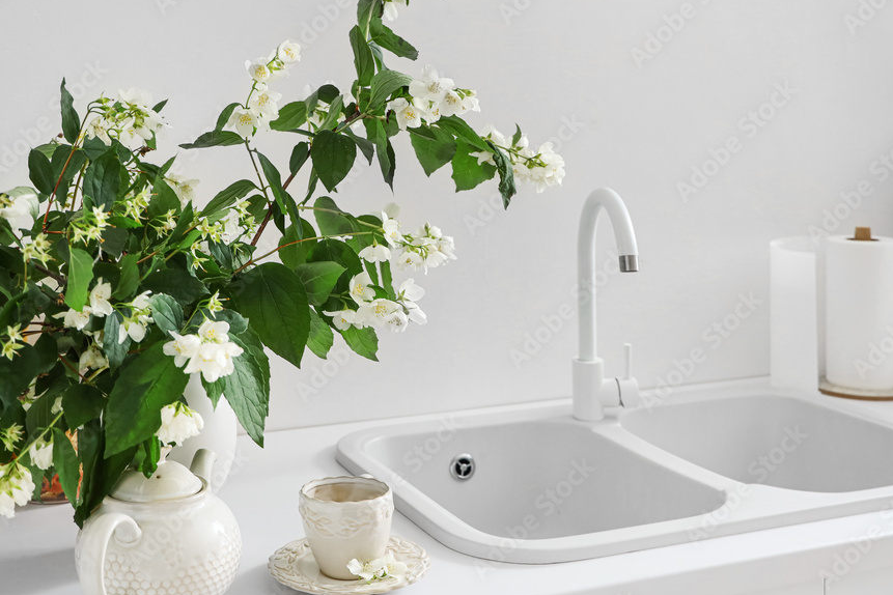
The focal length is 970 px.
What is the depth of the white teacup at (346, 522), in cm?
91.4
